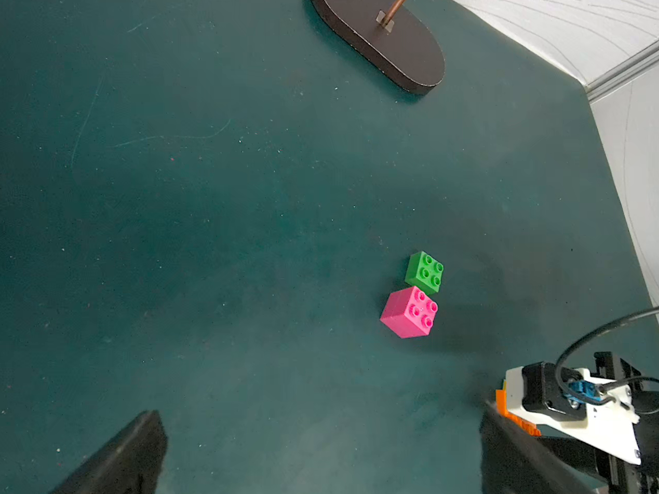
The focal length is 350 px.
Horizontally, does moving the gripper right lead toward the pink brick at (411, 309)? (Y/N) -> Y.
What lateral direction should the gripper take to retreat from the green square brick at (425, 270)? -> Left.
Would the gripper's fingertips be past the green square brick at (425, 270) after a 4.4 inches push forward? (Y/N) -> N.
